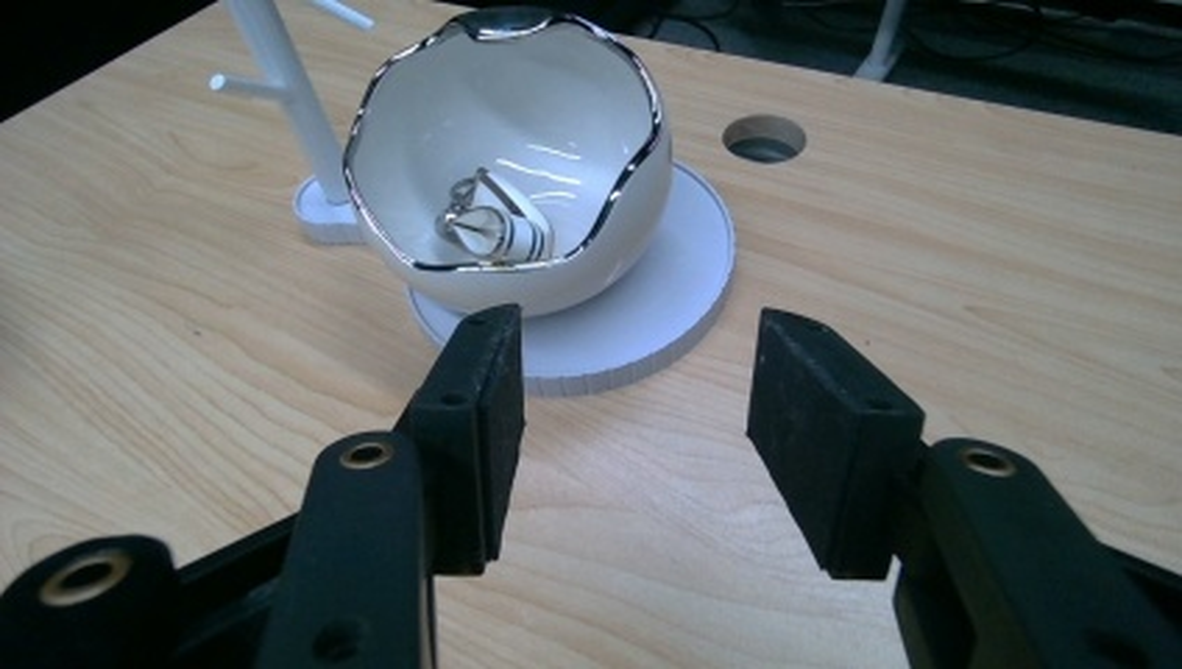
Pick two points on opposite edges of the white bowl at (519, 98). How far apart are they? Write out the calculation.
True span ≈ 13.2 cm
Edges: (347, 161), (670, 161)
Apparent span = 670 − 347 = 323 px
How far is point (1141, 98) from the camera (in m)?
1.400
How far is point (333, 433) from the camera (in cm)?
27.2
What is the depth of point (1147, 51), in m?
1.500
